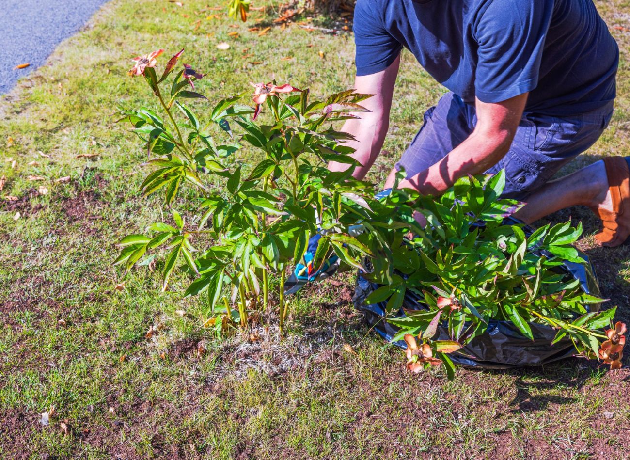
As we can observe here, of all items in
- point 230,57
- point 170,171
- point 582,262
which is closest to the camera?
point 170,171

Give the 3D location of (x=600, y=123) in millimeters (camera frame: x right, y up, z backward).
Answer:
(1372, 510, -2436)

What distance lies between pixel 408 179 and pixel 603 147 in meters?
2.30

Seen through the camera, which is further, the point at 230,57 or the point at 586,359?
the point at 230,57

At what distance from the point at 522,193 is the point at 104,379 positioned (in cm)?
217

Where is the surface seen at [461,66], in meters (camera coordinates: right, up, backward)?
(0.62, 0.69, -2.15)

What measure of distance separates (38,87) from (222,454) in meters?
3.37

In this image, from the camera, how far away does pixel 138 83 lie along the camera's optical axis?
4.05 meters

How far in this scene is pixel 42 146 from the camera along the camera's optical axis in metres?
3.35

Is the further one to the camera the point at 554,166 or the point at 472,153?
the point at 554,166

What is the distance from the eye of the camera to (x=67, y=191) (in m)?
3.01

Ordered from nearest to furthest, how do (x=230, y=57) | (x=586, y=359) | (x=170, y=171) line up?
1. (x=170, y=171)
2. (x=586, y=359)
3. (x=230, y=57)

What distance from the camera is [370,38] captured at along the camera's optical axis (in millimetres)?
2264

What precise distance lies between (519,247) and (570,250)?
314 mm

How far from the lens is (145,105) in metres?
3.74

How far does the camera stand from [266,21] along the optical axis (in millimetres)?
5176

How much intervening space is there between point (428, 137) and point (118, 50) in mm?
3137

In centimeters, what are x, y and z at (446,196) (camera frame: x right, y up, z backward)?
(49, 12, -188)

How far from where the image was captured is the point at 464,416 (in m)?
2.01

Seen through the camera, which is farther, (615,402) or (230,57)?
(230,57)

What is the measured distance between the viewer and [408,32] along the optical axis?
2.15 meters

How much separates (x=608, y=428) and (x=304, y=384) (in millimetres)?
1197

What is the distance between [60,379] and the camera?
2.09 meters
